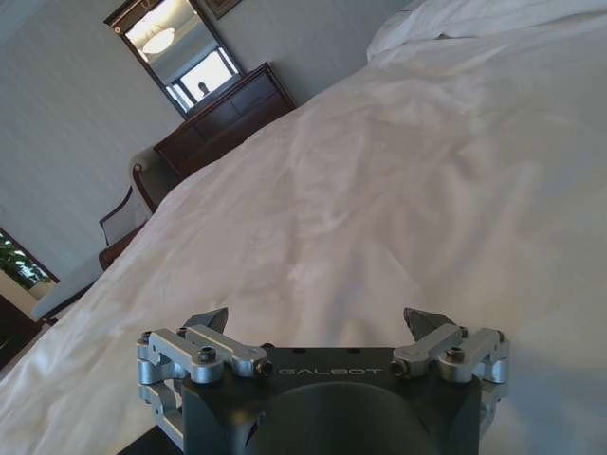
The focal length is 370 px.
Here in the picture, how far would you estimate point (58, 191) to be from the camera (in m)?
3.71

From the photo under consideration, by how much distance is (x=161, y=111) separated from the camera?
339.7 cm

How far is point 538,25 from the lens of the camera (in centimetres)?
48.9

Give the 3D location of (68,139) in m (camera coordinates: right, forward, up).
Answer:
(-2.187, 3.499, 0.869)

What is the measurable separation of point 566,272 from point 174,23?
3594 mm

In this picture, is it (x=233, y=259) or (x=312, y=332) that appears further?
(x=233, y=259)

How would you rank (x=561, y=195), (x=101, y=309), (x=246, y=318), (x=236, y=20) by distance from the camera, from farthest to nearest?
(x=236, y=20) → (x=101, y=309) → (x=246, y=318) → (x=561, y=195)

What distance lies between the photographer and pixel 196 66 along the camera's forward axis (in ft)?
10.61

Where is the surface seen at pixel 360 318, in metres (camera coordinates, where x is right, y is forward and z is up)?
(0.040, 0.244, -0.058)

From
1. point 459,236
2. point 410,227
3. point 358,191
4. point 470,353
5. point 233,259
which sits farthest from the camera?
point 233,259

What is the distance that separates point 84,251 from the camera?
399.2cm

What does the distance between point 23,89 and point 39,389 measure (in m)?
3.86

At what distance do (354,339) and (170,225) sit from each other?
734 millimetres

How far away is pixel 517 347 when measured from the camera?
0.557 feet

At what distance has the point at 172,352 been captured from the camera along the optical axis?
13.7cm

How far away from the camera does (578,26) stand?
41.5 cm

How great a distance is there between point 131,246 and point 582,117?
3.531 feet

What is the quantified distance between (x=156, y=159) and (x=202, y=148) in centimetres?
39.4

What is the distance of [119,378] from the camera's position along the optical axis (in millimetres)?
382

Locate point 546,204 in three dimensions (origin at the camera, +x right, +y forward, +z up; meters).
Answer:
(0.142, 0.211, 0.015)

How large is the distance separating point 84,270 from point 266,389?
396.0cm

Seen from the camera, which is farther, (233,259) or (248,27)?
(248,27)
